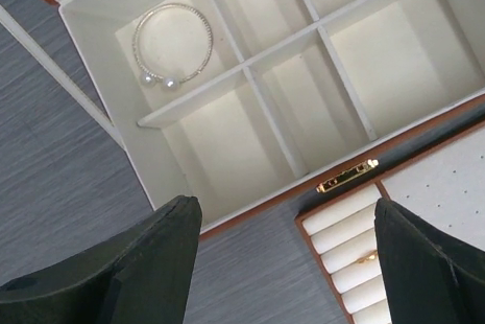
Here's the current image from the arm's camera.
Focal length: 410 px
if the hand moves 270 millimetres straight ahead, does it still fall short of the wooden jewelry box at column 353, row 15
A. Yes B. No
B.
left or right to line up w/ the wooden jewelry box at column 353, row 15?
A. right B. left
A.
